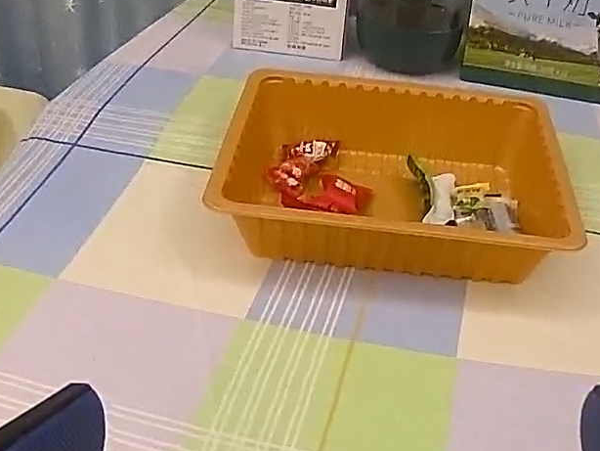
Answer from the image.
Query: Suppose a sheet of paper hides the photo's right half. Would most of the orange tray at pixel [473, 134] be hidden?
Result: yes
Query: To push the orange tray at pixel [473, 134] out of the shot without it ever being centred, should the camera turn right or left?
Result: left
